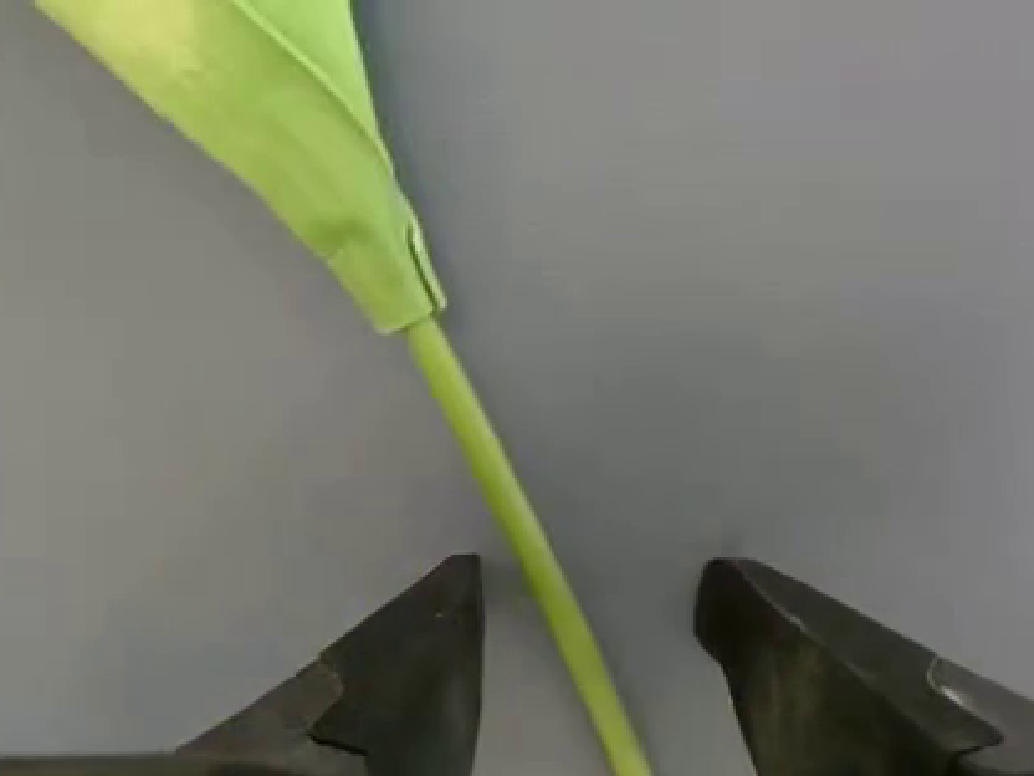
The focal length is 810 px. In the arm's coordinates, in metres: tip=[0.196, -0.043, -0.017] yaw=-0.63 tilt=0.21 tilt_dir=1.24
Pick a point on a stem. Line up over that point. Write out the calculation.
Stem: pixel (558, 595)
Spot straight below the gripper: (604, 591)
Gap right in the image: about -0.006 m
Gap up in the image: about 0.000 m
Image right, in the arm's axes = (cos(yaw), sin(yaw)) = (cos(-0.63), sin(-0.63)) = (0.808, -0.589)
Image up, in the arm's axes = (-sin(yaw), cos(yaw)) = (0.589, 0.808)
Move = gap right * image right + gap up * image up = -0.006 * (0.808, -0.589) + 0.000 * (0.589, 0.808) = (-0.005, 0.004) m
New position = tip + move = (0.196, -0.043) + (-0.005, 0.004) = (0.191, -0.039) m
Distance to move = sqrt((-0.005)^2 + 0.004^2) = 0.006 m
Lined up to begin with (within 0.02 m)? 0.006 < 0.02, so yes
